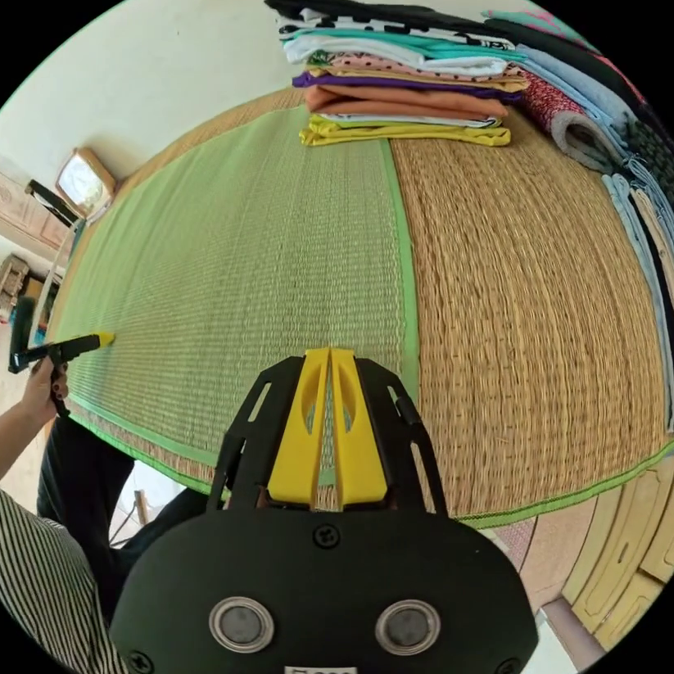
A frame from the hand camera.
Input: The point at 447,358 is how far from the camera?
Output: Approximately 6.8 inches.
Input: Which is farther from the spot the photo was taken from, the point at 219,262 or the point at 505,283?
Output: It would be the point at 219,262.
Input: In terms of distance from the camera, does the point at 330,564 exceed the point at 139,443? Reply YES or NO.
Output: NO
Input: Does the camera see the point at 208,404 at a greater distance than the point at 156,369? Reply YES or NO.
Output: NO
